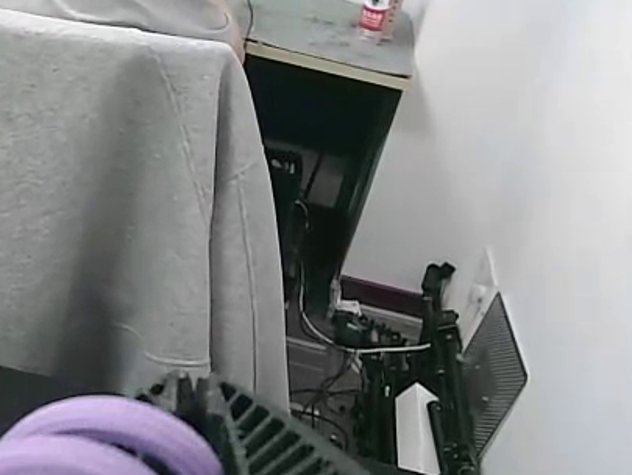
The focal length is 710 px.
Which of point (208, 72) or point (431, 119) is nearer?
point (208, 72)

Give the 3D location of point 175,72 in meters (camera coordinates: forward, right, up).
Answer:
(0.601, -0.120, 0.141)

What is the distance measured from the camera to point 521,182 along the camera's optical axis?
153.9 cm

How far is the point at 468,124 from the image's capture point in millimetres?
1704

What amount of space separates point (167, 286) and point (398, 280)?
1.28 meters

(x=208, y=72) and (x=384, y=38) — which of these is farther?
(x=384, y=38)

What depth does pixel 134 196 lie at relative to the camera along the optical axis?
655mm

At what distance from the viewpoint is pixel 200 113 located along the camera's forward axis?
61.4 centimetres

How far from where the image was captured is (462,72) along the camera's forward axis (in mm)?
1680

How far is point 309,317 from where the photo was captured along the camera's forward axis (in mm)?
1770

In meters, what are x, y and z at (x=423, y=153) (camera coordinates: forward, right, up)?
(1.768, 0.260, 0.203)

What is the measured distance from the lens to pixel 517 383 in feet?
4.18

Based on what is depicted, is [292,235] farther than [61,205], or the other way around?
[292,235]

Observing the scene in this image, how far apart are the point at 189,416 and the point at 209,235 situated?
0.56m

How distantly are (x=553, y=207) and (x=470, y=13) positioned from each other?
0.54m

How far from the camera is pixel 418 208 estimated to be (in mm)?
1819

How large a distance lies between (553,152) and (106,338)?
3.298 ft
